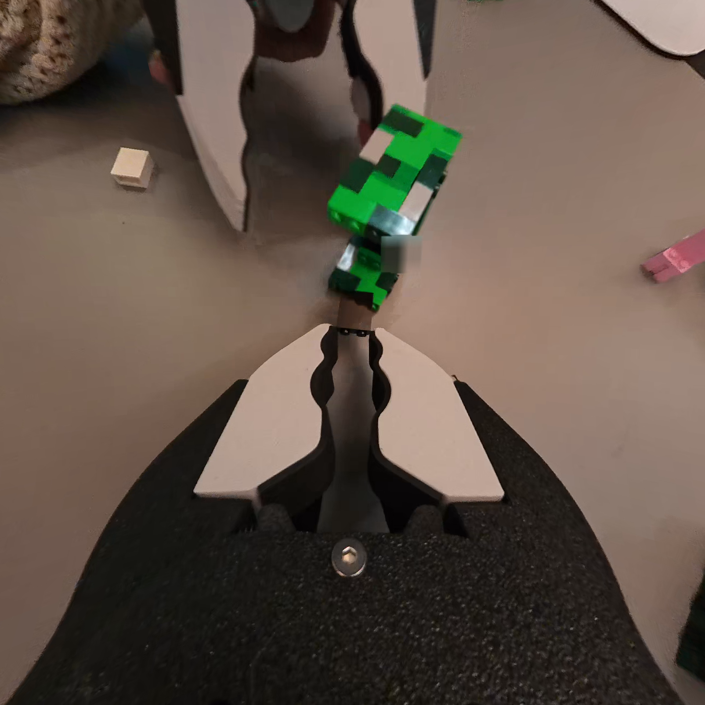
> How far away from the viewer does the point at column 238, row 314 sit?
~161mm
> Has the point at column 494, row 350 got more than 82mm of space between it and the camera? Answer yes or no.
yes
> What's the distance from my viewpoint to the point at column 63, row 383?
~145mm
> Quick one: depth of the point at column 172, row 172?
~181mm
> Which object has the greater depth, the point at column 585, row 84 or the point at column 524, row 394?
the point at column 585, row 84
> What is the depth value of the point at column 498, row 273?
~181mm
